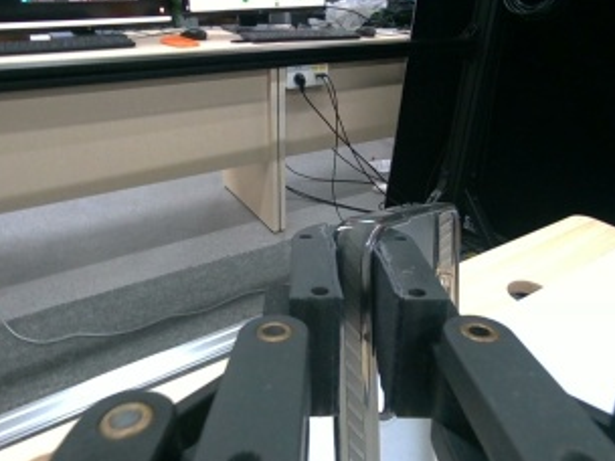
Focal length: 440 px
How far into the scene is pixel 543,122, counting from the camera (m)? 1.230 meters.
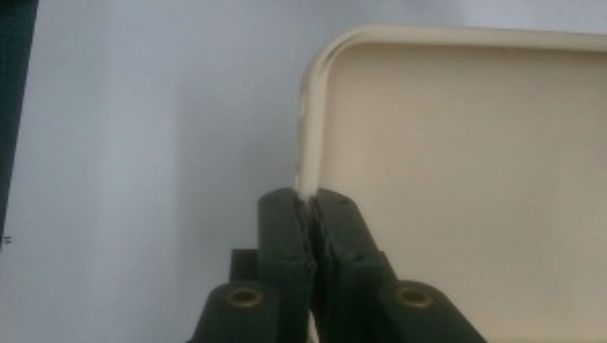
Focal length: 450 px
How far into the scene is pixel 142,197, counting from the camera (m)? 0.173 meters.
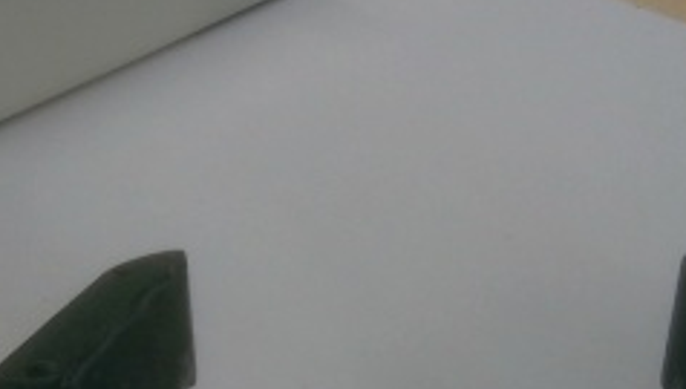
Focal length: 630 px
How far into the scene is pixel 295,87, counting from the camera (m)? 0.347 meters.
